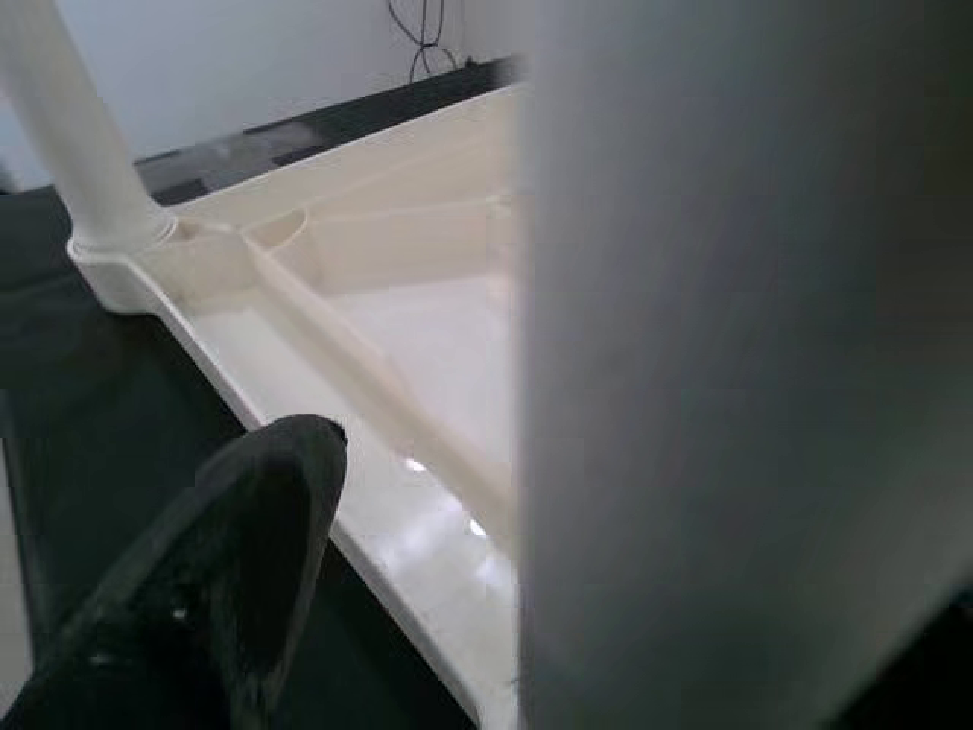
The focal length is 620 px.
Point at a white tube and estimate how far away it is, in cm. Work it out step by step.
Location: (69, 125)
Endpoints: (35, 145), (104, 106)
Size in the image = sqrt((104 - 35)^2 + (145 - 106)^2) = 79 px
Actual size ≈ 3.7 cm
Distance = focal length * actual size / size in the image = 620 * 3.7 / 79 = 29.0 cm
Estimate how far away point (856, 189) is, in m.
0.067
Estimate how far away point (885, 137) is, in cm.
8.8
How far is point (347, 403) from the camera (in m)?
0.238
